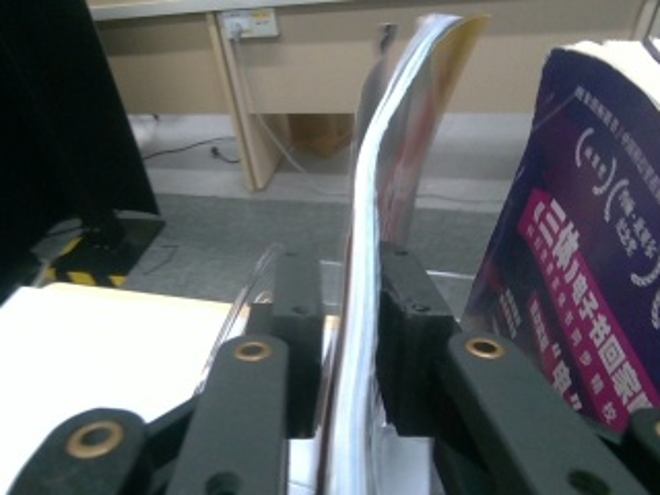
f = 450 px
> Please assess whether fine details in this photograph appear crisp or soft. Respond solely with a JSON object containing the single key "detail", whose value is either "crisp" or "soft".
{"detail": "soft"}
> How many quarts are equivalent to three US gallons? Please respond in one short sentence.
Three US gallons are equivalent to twelve US quarts.
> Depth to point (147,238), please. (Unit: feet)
5.2 feet
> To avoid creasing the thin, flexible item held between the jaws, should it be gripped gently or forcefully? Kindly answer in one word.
Gently
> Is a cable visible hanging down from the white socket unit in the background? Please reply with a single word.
Yes
